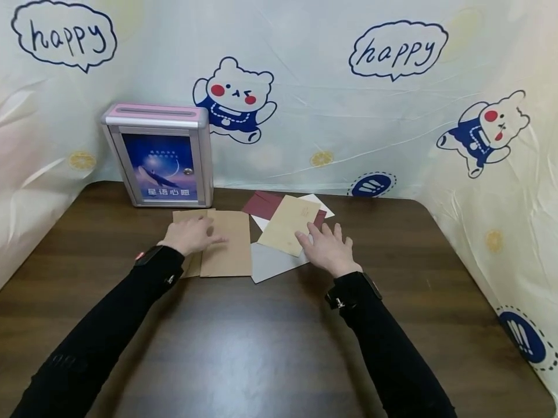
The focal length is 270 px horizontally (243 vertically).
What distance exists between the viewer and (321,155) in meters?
0.738

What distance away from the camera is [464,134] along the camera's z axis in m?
0.704

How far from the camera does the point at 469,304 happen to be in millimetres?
620

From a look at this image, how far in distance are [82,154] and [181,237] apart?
0.393m

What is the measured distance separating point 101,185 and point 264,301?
1.965 feet

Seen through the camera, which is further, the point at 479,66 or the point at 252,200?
the point at 252,200

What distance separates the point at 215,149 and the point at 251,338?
0.501m

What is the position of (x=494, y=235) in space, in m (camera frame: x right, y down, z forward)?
(0.464, 0.063, 0.592)

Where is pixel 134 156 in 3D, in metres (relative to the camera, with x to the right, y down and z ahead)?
(-0.320, -0.130, 0.596)

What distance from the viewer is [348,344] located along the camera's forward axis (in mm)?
530

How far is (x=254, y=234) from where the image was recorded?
69.2cm

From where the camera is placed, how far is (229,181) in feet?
2.634

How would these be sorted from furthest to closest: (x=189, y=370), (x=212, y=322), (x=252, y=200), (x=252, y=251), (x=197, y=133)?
(x=252, y=200)
(x=252, y=251)
(x=197, y=133)
(x=212, y=322)
(x=189, y=370)

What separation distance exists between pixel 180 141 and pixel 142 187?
0.189 metres

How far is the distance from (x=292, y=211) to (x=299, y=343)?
0.377 m

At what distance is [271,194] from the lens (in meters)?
0.824

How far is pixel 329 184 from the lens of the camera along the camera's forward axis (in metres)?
0.835

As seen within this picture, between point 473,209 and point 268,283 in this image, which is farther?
point 473,209

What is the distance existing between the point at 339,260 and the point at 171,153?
17.24 inches

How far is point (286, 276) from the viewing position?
0.619 m

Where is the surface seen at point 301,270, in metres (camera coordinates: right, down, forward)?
(0.052, 0.160, 0.638)

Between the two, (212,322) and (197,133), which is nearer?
(212,322)

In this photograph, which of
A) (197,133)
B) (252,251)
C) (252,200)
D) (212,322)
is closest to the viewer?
(212,322)
